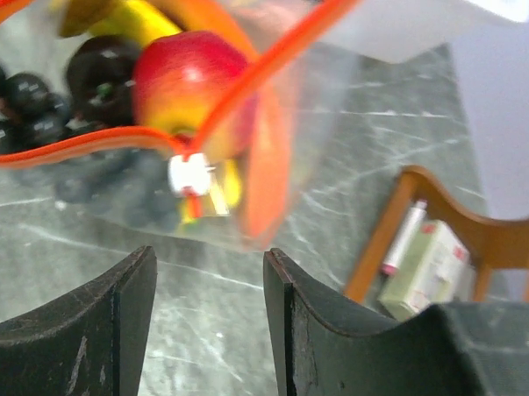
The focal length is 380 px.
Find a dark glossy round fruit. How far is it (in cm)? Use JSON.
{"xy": [26, 94], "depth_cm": 16.3}
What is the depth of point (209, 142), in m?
0.146
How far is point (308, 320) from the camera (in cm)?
7.7
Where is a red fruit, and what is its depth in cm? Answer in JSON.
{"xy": [189, 67], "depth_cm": 19.0}
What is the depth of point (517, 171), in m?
0.520
